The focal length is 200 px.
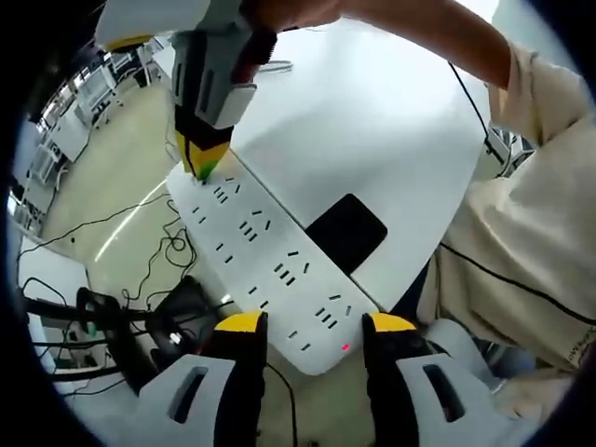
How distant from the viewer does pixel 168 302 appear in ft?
2.278

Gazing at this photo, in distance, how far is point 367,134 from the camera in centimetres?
20.3

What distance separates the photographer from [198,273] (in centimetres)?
82.0

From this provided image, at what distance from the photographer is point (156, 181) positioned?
3.224 ft

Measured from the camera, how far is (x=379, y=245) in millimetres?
158

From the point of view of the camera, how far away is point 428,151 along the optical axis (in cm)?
20.5

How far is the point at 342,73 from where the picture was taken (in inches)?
10.42

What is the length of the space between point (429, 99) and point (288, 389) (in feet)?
3.787

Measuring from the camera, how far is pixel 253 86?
3.56 inches

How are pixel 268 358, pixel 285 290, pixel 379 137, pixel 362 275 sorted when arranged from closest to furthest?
pixel 285 290
pixel 362 275
pixel 379 137
pixel 268 358

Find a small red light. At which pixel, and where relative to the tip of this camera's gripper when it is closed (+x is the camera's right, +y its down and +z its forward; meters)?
[345,347], offset (0.027, 0.036, -0.009)

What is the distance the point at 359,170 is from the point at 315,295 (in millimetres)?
123

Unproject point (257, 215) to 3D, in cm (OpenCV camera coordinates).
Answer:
(-4.1, -0.6, 14.4)

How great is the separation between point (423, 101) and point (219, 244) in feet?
1.234

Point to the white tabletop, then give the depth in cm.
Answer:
(391, 130), 21.1 cm

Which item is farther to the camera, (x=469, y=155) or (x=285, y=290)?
(x=469, y=155)

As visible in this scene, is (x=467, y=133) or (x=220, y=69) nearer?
(x=220, y=69)

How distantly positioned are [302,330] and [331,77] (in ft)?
1.116

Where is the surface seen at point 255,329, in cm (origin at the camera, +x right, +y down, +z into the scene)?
(-2.6, 5.0, 8.1)
